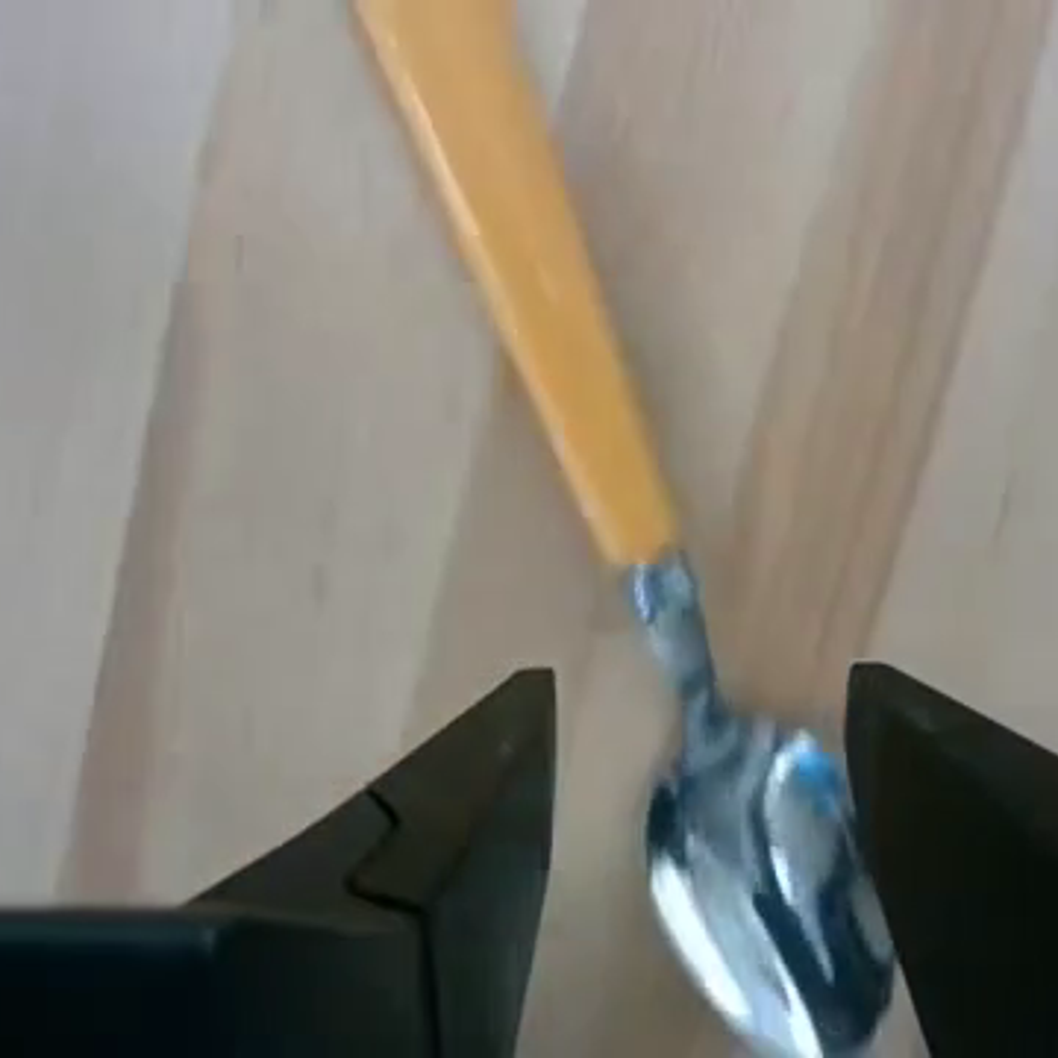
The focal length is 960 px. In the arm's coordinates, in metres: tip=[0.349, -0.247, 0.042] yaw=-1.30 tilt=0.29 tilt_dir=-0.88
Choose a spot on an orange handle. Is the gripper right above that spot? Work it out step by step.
Orange handle: pixel (498, 218)
Where the gripper would land: (600, 585)
Error right in the picture ≈ -0.015 m
Error up in the picture ≈ 0.057 m
Picture right, in the arm's axes = (cos(yaw), sin(yaw)) = (cos(-1.30), sin(-1.30)) = (0.267, -0.964)
Picture up, in the arm's axes = (-sin(yaw), cos(yaw)) = (0.964, 0.267)
Move = error right × picture right + error up × picture up = -0.015 × (0.267, -0.964) + 0.057 × (0.964, 0.267) = (0.051, 0.030) m
Goal = tip + move = (0.349, -0.247) + (0.051, 0.030) = (0.400, -0.217) m
Distance to move = √(0.051² + 0.030²) = 0.059 m
Lined up (within 0.02 m)? 0.059 ≥ 0.02, so no
